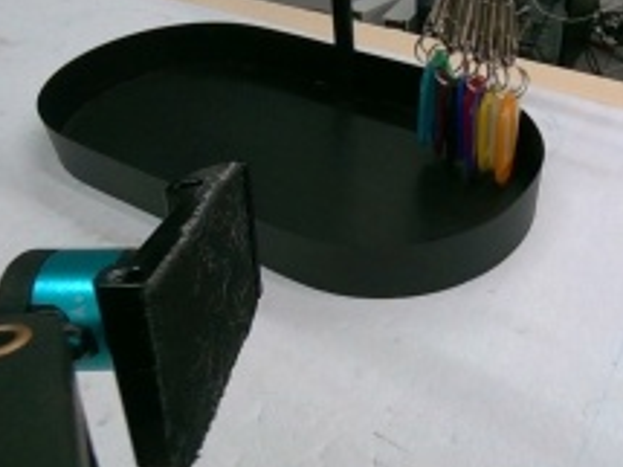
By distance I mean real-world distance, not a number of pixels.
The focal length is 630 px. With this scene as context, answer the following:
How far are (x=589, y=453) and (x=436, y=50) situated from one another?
7.39 inches

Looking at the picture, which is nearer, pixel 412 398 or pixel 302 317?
pixel 412 398

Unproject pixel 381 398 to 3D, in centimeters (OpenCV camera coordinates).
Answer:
(2.6, 6.0, 22.9)

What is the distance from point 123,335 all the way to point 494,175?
27.2cm

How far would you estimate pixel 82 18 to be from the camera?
55.3 cm

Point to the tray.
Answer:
(372,271)

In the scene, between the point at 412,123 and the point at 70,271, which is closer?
the point at 70,271

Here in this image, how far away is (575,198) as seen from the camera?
30.4 cm

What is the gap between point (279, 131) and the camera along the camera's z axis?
37.9cm

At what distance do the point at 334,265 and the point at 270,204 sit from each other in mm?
75

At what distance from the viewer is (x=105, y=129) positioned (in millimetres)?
401

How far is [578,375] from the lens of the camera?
22.5 centimetres

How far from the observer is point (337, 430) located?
0.729 ft

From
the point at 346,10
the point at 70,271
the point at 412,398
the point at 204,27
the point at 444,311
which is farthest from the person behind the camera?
the point at 204,27

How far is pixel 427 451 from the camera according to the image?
21.0 cm

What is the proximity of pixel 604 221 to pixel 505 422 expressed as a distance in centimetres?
12.6

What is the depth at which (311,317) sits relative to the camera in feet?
0.868

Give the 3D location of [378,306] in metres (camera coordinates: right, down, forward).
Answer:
(0.029, 0.030, 0.264)
